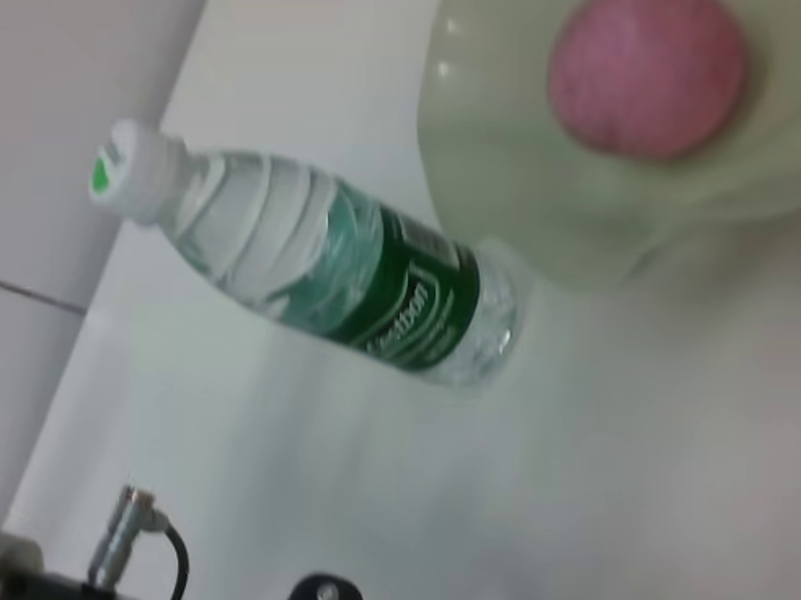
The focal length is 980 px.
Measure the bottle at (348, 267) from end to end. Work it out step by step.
Physical size ≈ 17.6 cm
Endpoints: (98, 157), (511, 340)
Apparent size = sqrt((511 - 98)^2 + (340 - 157)^2) = 452 px
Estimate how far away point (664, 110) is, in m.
0.33
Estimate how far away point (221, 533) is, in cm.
54.0
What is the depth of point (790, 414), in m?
0.31
